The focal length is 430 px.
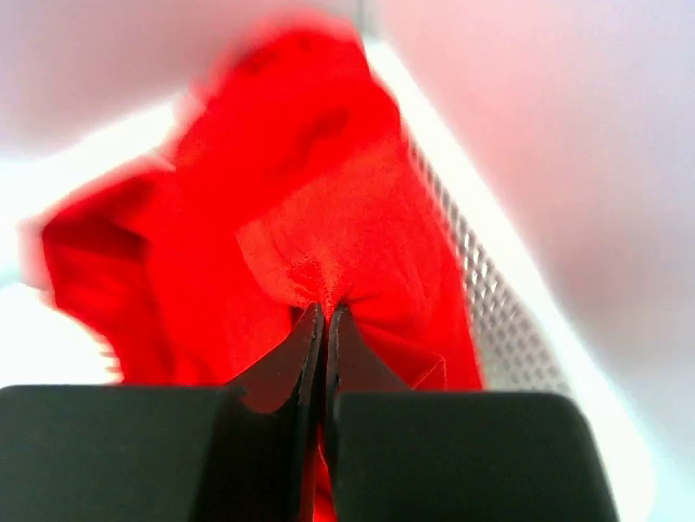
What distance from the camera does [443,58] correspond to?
234 mm

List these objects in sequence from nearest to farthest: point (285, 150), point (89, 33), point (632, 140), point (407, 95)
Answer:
1. point (632, 140)
2. point (89, 33)
3. point (285, 150)
4. point (407, 95)

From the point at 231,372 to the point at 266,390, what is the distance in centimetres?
19.5

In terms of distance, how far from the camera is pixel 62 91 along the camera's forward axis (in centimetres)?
22.9

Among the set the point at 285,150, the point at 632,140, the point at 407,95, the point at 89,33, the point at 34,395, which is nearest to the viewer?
the point at 34,395

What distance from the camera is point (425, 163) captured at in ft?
0.950

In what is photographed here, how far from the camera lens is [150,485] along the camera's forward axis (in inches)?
1.15

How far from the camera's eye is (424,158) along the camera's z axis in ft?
0.949

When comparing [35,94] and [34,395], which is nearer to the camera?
[34,395]

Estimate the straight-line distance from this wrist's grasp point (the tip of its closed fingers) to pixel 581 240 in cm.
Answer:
13.5

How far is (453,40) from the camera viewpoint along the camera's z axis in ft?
0.716

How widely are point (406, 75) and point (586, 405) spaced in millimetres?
235

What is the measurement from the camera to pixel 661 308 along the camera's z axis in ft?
0.585

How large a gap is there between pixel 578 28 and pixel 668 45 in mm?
33

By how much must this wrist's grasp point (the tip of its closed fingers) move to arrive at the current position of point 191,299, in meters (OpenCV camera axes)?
(-0.094, 0.004, 0.122)

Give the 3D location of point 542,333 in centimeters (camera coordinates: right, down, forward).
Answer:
(12.0, 4.1, 26.1)

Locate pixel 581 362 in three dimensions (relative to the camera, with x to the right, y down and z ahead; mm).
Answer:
(140, 57, 253)

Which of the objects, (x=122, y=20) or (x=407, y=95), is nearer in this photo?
(x=122, y=20)

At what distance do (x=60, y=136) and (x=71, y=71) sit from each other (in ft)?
0.161

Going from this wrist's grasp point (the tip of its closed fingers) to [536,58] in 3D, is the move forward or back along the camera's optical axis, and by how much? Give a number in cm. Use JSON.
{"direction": "forward", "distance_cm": 2.3}

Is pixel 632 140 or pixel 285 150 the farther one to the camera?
pixel 285 150

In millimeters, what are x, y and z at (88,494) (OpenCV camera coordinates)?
(-18, 16, 29)

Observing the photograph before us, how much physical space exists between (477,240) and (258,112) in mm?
162

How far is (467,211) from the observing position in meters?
0.275

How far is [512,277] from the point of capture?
0.266m

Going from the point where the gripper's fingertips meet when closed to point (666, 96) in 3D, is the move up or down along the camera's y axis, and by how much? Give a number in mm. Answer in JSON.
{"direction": "up", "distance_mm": 70}

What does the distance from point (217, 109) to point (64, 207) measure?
0.115 metres
